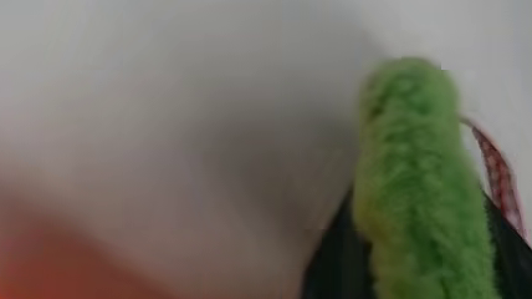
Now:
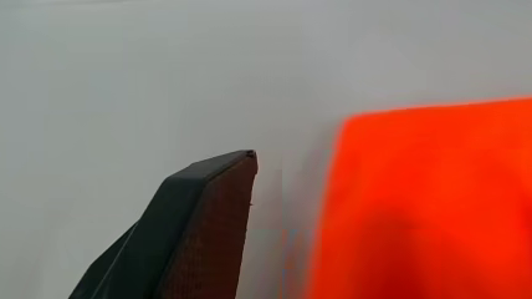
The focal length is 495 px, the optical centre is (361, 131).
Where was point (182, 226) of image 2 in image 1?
on the gripper
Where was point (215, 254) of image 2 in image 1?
on the gripper
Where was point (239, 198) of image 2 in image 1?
on the gripper
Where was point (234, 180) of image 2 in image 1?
on the gripper
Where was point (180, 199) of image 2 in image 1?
on the gripper
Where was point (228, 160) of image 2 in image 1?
on the gripper
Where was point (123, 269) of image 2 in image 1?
on the gripper
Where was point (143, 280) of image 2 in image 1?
on the gripper
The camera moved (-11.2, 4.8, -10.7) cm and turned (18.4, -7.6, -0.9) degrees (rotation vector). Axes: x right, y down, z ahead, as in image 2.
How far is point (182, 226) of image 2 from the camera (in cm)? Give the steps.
Same point in image 1: it moves with the camera, so can't triangulate
Estimated depth: about 6.7 cm
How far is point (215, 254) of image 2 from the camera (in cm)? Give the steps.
Same point in image 1: it moves with the camera, so can't triangulate
Estimated depth: about 7.7 cm
